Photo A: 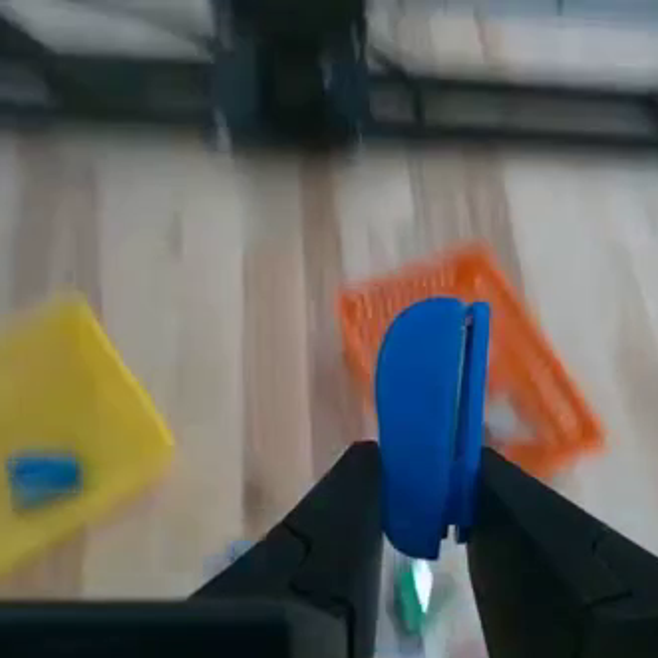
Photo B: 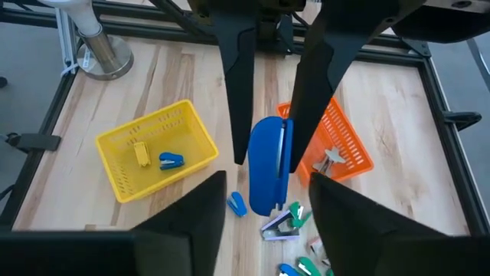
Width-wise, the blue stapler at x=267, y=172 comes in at 1.6 centimetres.
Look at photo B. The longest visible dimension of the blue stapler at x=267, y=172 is 3.9 centimetres.
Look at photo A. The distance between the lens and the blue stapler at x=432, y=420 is 9.4 centimetres.
